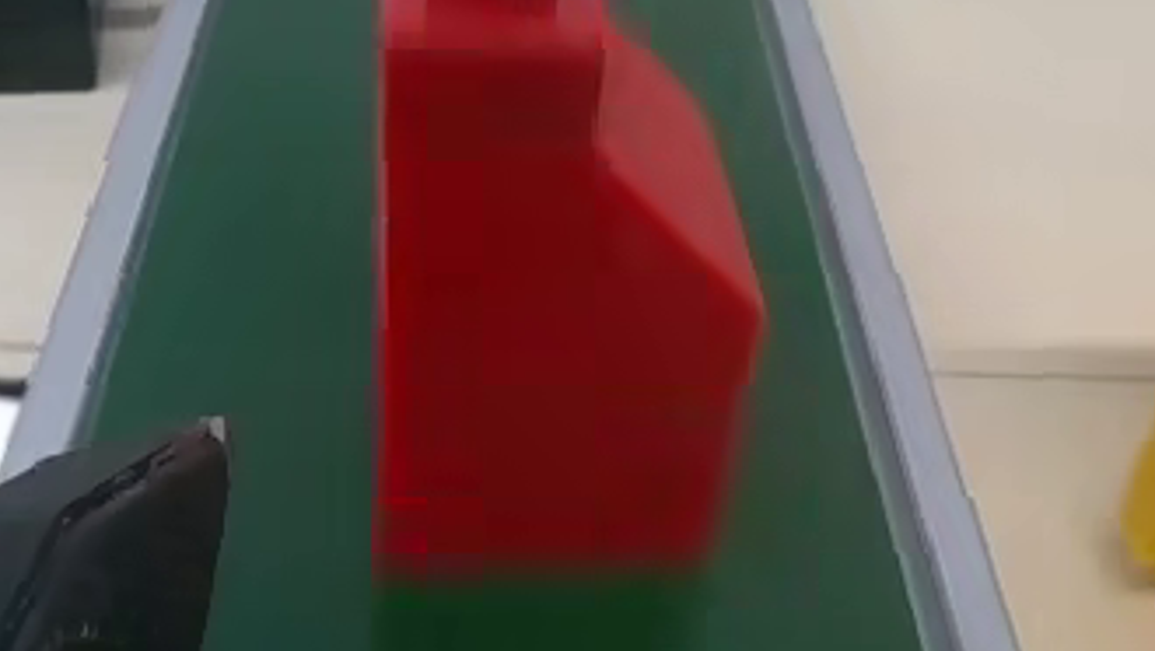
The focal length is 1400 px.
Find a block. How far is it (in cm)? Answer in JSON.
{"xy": [530, 278], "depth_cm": 10.8}
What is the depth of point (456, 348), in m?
0.112
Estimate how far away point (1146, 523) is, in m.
0.234
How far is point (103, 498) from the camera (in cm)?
7.9
